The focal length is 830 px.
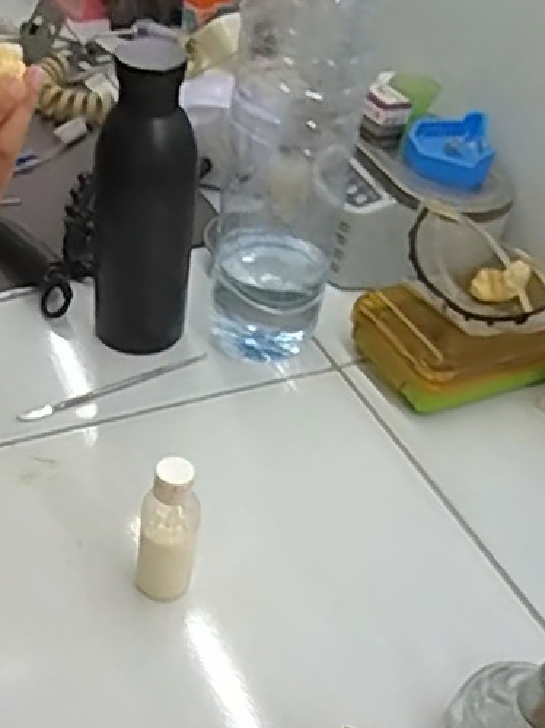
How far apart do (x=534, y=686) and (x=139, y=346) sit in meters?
0.378

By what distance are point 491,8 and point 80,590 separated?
1.837 feet

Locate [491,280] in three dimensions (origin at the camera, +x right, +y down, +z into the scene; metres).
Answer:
(0.159, -0.057, 0.655)

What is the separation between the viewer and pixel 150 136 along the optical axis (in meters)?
0.562

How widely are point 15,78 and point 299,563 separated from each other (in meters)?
0.333

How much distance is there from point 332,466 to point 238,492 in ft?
0.247

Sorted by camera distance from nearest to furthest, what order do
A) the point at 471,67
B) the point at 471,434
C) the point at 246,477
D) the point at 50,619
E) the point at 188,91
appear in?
1. the point at 50,619
2. the point at 246,477
3. the point at 471,434
4. the point at 471,67
5. the point at 188,91

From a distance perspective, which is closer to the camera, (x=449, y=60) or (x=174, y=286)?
(x=174, y=286)

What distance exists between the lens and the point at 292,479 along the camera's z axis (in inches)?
22.97

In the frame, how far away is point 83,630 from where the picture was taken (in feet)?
1.487

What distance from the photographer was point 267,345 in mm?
672

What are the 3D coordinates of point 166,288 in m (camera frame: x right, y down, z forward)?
(-0.080, -0.054, 0.630)

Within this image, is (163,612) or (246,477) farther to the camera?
(246,477)

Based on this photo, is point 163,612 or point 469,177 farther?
point 469,177

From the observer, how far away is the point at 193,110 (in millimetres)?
812

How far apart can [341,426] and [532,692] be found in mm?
262

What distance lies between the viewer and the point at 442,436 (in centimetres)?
66.6

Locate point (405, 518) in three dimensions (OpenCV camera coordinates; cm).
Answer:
(9.1, 10.8, 57.7)

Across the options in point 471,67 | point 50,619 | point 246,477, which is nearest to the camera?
point 50,619

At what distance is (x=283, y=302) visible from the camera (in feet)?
2.136

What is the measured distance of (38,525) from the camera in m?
0.507

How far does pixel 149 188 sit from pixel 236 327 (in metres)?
0.139

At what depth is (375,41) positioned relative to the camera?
84.8 centimetres
